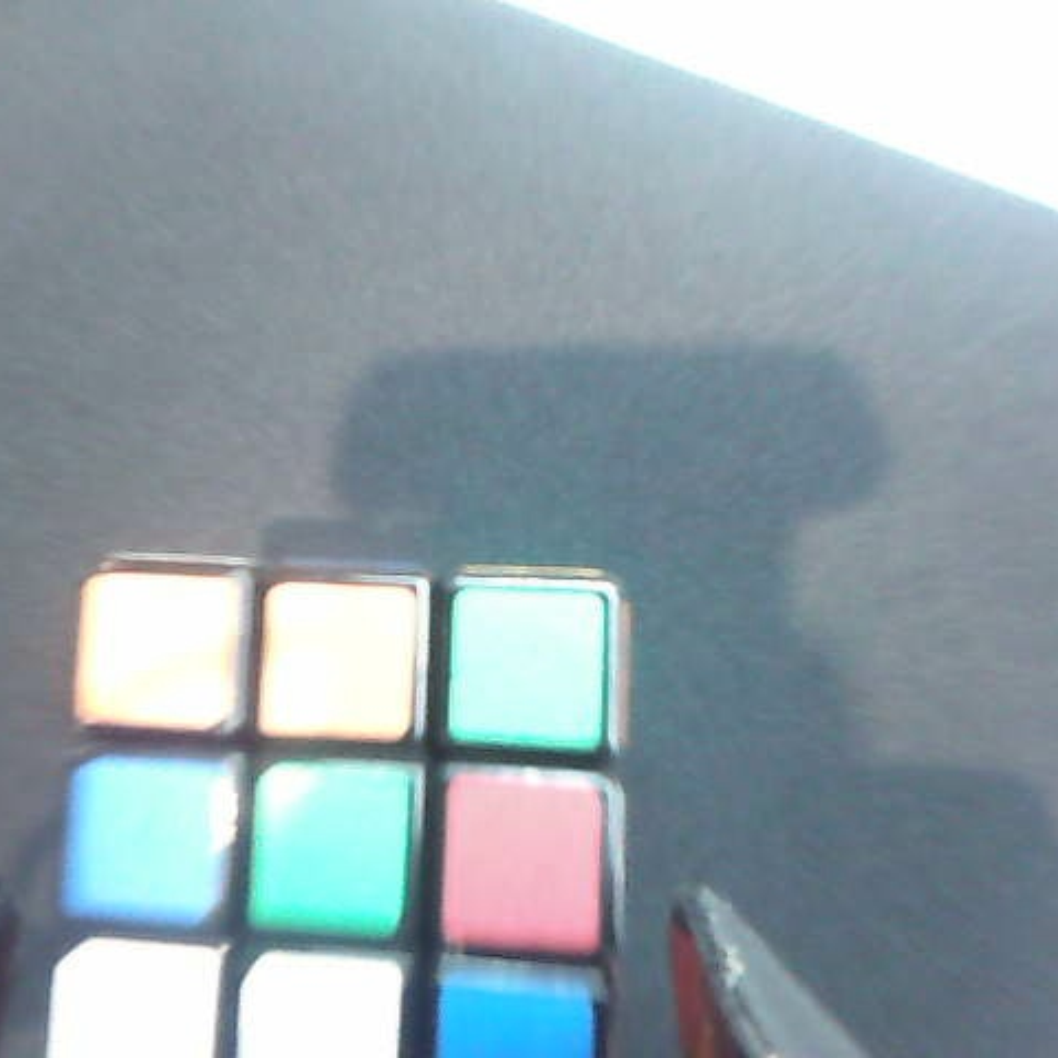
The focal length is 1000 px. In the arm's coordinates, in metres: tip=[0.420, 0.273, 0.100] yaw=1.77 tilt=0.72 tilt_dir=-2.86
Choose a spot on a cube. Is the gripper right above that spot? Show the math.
Cube: pixel (347, 752)
Where the gripper would land: (358, 906)
Error right in the image ≈ -0.002 m
Error up in the image ≈ 0.016 m
Image right, in the arm's axes = (cos(yaw), sin(yaw)) = (cos(1.77), sin(1.77)) = (-0.198, 0.980)
Image up, in the arm's axes = (-sin(yaw), cos(yaw)) = (-0.980, -0.198)
Move = error right × image right + error up × image up = -0.002 × (-0.198, 0.980) + 0.016 × (-0.980, -0.198) = (-0.015, -0.005) m
Goal = tip + move = (0.420, 0.273) + (-0.015, -0.005) = (0.405, 0.268) m
Distance to move = √((-0.015)² + (-0.005)²) = 0.016 m
Lined up (within 0.02 m)? 0.016 < 0.02, so yes
